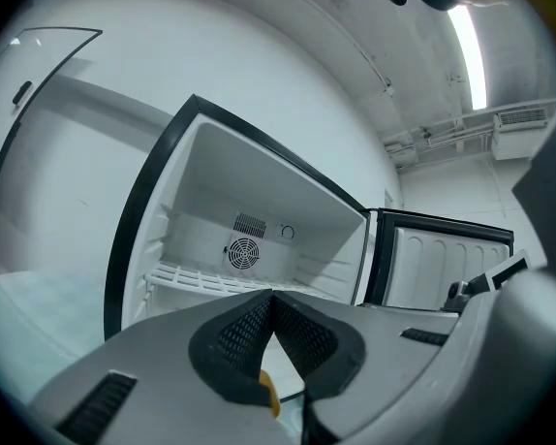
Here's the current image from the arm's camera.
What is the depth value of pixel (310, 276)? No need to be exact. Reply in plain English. About 39 cm.
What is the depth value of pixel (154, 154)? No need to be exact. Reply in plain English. About 11 cm.
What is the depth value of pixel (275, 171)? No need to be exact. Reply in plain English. About 21 cm.
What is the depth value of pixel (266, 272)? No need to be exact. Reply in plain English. About 40 cm.
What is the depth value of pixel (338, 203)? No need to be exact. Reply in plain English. About 26 cm.
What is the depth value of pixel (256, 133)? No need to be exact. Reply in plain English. About 17 cm.
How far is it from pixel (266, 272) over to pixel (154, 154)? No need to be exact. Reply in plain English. About 37 cm, straight-line.
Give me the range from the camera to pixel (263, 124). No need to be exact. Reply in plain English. Its depth is about 71 cm.
